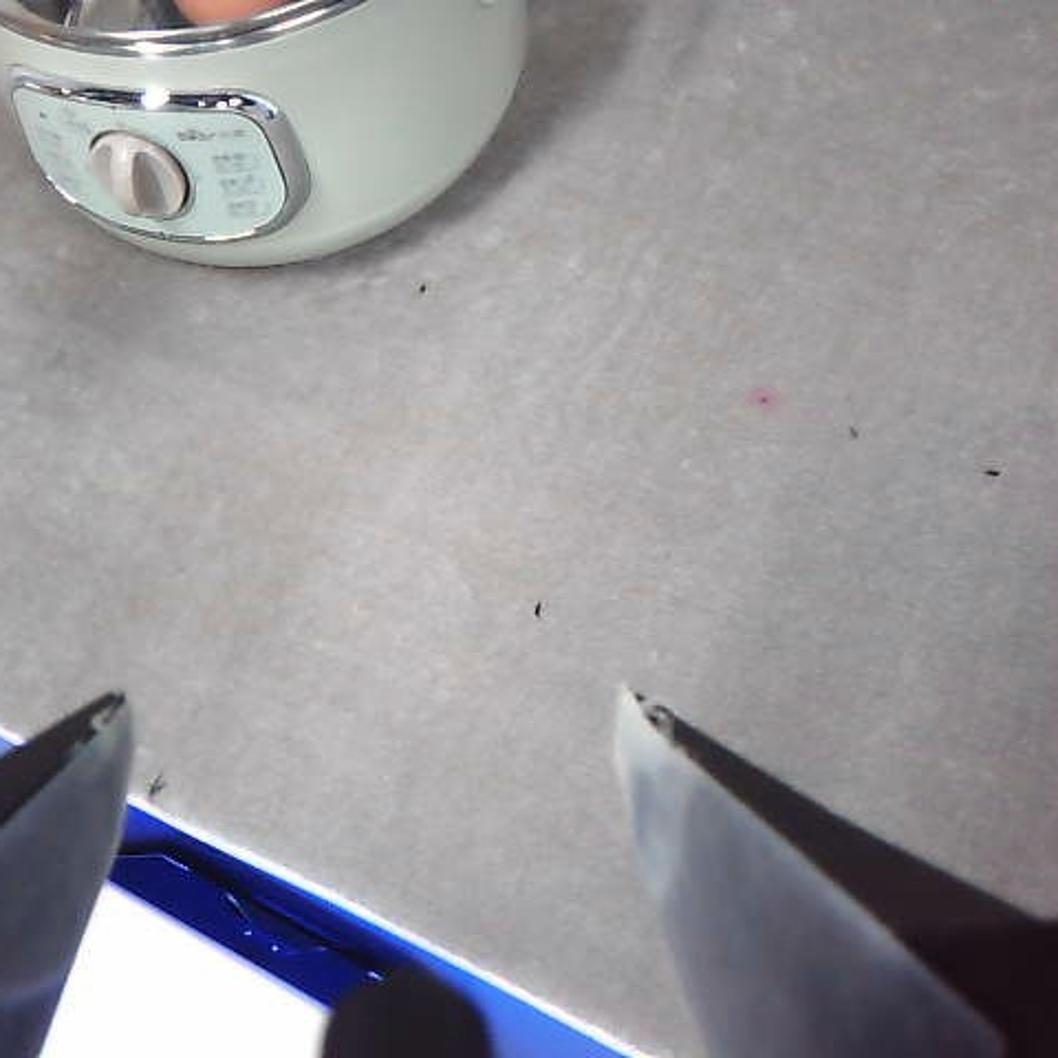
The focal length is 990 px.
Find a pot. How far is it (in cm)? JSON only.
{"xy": [375, 122], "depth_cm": 39.1}
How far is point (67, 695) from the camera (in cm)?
39.6
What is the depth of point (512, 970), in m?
0.338
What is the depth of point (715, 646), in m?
0.374
